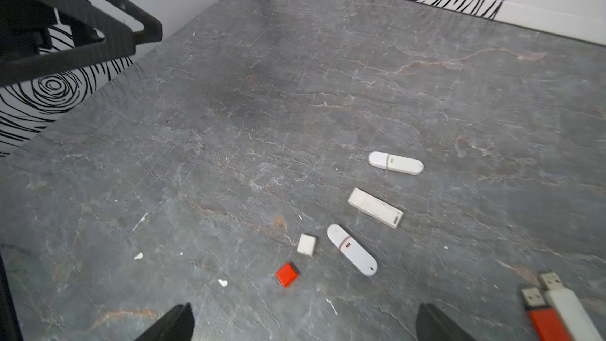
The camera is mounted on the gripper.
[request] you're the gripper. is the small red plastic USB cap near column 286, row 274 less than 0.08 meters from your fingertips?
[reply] no
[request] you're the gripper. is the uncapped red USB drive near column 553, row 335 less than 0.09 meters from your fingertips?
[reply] no
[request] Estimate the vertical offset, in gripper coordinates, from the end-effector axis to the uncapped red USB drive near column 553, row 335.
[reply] 0.092 meters down
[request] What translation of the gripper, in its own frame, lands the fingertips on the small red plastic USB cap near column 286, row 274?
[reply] 0.020 meters left, 0.096 meters down and 0.110 meters forward
